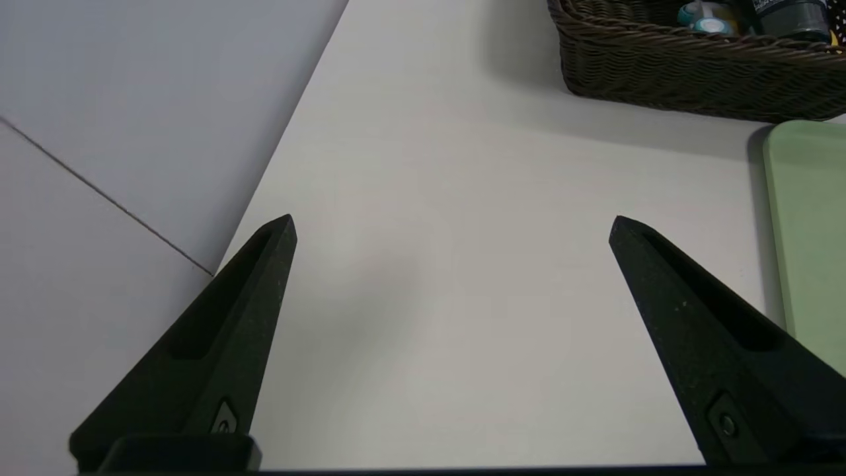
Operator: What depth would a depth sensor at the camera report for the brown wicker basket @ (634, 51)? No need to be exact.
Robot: Approximately 32 centimetres.
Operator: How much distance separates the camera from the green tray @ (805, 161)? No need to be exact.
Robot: Approximately 36 centimetres.
